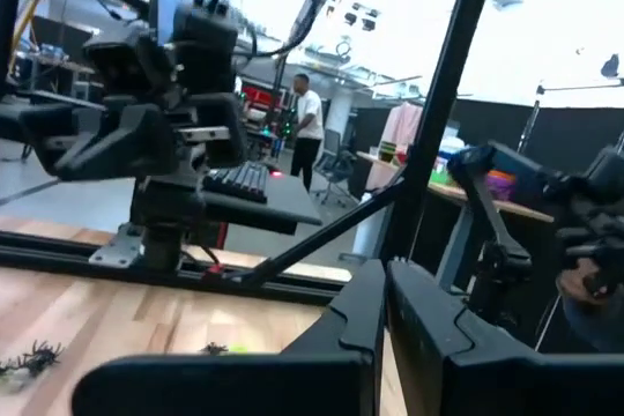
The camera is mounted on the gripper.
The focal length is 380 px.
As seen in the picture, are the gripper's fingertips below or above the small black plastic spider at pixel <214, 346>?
Above.

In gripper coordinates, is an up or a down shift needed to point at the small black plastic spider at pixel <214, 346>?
Down.

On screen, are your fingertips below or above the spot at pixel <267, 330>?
Above.

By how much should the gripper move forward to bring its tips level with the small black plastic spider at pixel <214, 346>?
Approx. 259 millimetres.

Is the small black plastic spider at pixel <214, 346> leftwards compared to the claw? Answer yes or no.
Yes.

